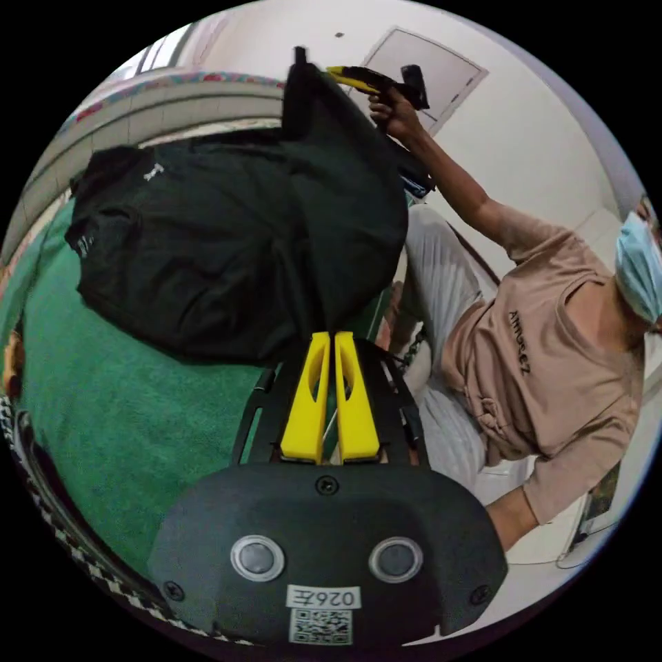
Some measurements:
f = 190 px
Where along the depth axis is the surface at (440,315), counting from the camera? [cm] ~54 centimeters
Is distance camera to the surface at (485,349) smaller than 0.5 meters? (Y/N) Y
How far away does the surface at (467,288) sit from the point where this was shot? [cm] ~48 centimeters
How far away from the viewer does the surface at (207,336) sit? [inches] ~7 inches
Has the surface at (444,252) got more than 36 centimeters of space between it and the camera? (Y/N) Y
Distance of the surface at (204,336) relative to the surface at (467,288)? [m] ~0.62 meters
